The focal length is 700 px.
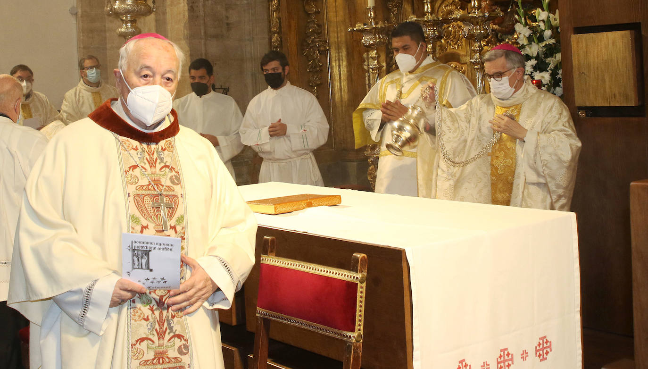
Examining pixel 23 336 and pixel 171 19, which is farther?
pixel 171 19

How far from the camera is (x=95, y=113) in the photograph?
2359 mm

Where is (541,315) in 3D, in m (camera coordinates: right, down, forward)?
(0.84, 0.51, 2.71)

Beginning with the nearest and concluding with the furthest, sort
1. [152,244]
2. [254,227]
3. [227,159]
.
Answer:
[152,244]
[254,227]
[227,159]

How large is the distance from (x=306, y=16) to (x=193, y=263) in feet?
22.3

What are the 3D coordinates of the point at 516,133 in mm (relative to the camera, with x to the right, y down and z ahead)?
(1194, -314, 4344)

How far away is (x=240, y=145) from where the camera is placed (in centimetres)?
707

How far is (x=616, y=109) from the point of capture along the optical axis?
4270mm

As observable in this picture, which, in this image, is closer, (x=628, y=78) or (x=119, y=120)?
(x=119, y=120)

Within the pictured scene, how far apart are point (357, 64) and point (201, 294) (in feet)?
21.9

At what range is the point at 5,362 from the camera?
383 centimetres

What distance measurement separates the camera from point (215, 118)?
733 centimetres

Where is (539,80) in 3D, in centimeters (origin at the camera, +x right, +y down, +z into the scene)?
(150, -72, 488)

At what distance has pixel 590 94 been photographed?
424 centimetres

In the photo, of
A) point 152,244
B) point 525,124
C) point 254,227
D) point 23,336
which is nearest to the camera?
point 152,244

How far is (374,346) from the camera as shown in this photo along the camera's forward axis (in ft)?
8.04

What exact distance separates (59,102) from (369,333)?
6.31 meters

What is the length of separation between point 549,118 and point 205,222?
8.73 ft

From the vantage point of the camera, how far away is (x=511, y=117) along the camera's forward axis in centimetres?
442

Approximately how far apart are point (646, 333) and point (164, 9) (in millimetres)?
6759

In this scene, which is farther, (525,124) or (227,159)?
(227,159)

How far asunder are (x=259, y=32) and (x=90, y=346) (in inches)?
265

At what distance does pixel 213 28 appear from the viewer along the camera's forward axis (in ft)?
26.9
